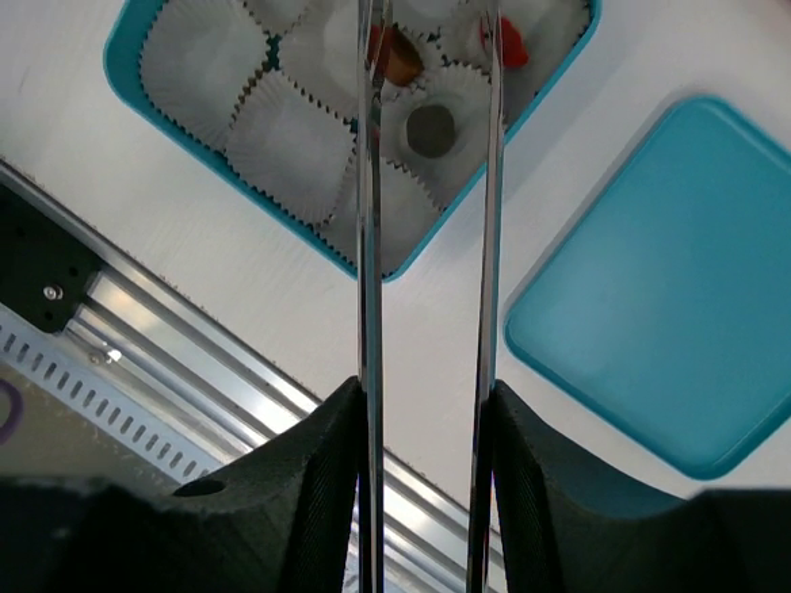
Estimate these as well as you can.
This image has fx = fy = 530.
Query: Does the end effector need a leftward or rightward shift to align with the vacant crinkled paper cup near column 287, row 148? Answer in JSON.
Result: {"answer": "left"}
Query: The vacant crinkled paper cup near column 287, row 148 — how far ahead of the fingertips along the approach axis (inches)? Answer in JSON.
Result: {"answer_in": 7.8}
